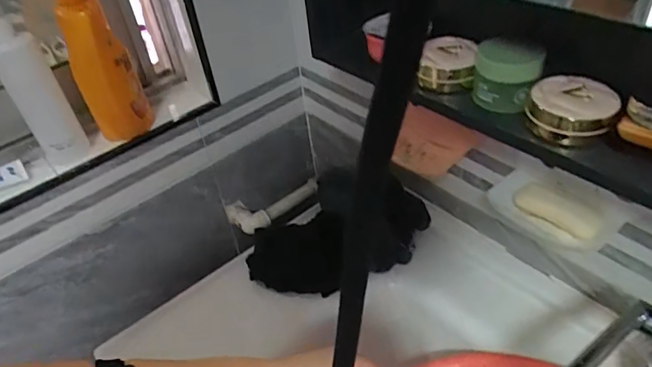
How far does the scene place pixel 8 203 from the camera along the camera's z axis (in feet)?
2.194

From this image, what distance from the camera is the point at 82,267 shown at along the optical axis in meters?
0.796

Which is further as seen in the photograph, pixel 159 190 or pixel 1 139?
pixel 159 190

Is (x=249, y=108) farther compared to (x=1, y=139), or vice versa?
(x=249, y=108)

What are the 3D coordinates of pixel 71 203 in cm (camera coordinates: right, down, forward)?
(-37.6, 2.9, 72.1)

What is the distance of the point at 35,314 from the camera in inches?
30.65

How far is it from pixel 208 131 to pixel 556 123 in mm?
605

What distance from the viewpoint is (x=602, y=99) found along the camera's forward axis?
0.437 m

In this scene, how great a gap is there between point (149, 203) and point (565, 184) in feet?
2.140

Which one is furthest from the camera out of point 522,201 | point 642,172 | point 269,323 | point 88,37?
point 269,323

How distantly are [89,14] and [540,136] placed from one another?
54.6 centimetres

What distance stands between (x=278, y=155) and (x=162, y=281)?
33.8cm

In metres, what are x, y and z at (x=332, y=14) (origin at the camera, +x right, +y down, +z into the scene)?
(0.009, -0.218, 0.631)

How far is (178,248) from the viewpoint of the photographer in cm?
94.4

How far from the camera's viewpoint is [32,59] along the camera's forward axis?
0.663 meters

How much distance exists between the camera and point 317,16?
67.0 cm

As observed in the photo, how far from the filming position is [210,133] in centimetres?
88.2

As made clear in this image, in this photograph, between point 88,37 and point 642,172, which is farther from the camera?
point 88,37

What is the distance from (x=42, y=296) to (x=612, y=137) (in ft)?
2.659

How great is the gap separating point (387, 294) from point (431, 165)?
0.654 feet

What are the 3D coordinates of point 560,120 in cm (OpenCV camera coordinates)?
(21.1, -5.6, 43.9)

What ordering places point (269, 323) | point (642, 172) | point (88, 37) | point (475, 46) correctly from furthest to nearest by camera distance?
point (269, 323)
point (88, 37)
point (475, 46)
point (642, 172)

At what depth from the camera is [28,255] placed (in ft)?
2.333
